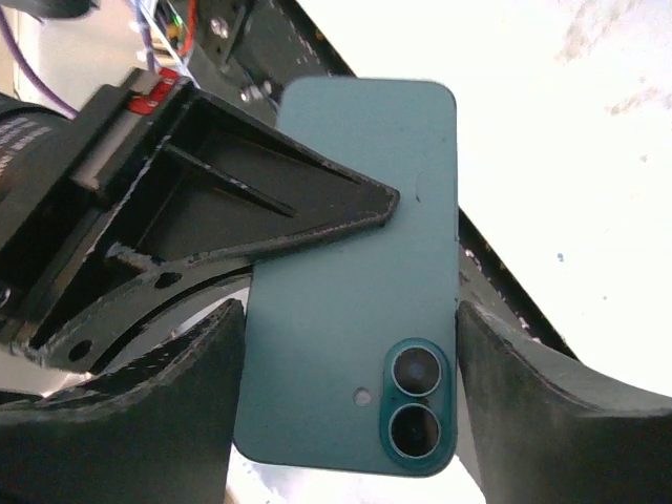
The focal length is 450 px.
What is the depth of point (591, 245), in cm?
23.9
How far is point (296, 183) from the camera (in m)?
0.161
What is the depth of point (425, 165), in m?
0.166
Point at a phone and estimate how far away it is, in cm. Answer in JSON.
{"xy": [347, 408], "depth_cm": 13.9}
